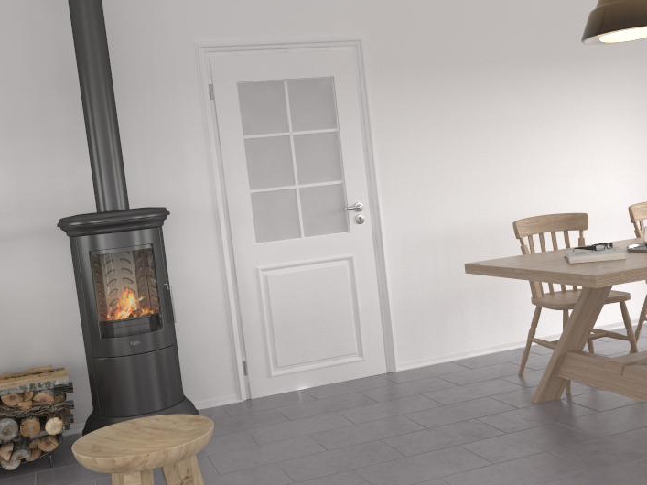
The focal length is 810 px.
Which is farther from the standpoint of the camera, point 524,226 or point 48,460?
point 524,226

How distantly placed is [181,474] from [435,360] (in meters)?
2.88

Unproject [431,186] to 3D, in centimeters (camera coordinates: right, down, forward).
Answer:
(69, -36, 515)

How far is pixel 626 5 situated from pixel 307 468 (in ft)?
7.86

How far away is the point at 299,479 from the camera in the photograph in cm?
333

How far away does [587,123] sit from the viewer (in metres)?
5.51

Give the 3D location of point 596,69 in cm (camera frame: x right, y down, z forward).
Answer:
(186, -118, 553)

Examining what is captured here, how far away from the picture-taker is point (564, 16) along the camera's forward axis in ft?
17.8

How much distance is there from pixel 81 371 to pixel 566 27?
377cm

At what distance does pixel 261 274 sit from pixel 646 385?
7.44 ft

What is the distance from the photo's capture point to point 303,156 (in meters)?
4.89

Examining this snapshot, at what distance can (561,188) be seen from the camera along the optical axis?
5.46m

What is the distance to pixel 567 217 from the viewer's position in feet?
15.2

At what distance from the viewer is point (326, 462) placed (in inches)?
138

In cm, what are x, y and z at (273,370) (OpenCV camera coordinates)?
(-30, 76, 484)

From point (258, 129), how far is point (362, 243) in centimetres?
94

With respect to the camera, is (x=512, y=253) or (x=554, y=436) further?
(x=512, y=253)

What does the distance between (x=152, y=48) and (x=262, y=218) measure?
113cm

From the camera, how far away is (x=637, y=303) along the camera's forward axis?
224 inches

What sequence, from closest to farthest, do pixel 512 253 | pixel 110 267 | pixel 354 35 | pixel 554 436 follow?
1. pixel 554 436
2. pixel 110 267
3. pixel 354 35
4. pixel 512 253

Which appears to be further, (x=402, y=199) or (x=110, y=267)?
(x=402, y=199)

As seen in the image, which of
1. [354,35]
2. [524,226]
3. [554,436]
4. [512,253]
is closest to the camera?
[554,436]

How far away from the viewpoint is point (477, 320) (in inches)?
208
